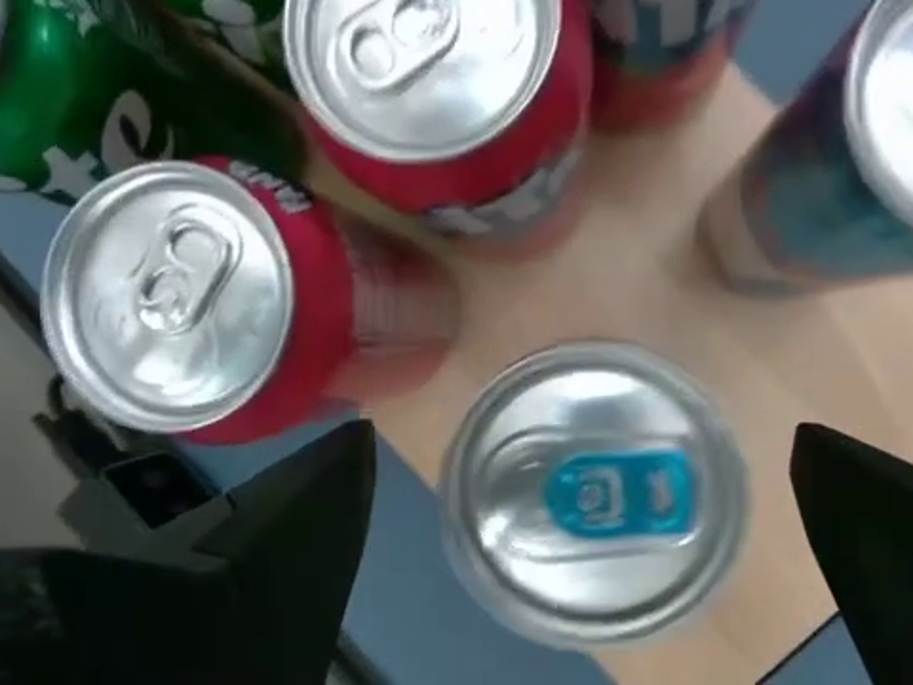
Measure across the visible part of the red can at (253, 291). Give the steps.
Real span: about 5.6 cm
Edge pixels: (183, 432), (304, 190)
Apparent span = sqrt((304 - 183)^2 + (432 - 190)^2) = 271 px
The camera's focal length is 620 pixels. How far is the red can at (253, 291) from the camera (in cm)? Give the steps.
Distance = focal length * real span / apparent span = 620 * 5.6 / 271 = 12.8 cm
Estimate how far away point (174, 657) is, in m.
0.05
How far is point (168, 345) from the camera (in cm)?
12.5
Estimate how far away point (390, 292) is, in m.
0.16
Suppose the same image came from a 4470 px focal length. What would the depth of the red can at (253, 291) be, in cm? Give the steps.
Distance = focal length * real span / apparent span = 4470 * 5.6 / 271 = 92.4 cm
